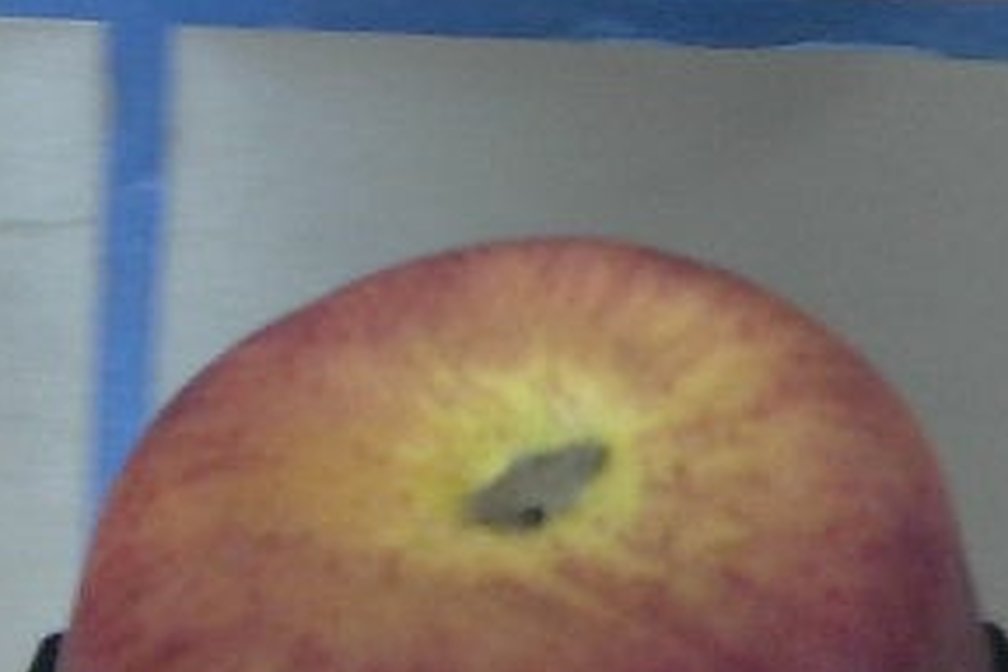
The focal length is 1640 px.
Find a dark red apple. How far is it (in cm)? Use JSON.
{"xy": [530, 607], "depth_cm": 12.7}
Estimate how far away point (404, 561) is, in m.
0.13
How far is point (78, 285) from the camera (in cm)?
25.6
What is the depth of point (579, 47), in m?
0.24
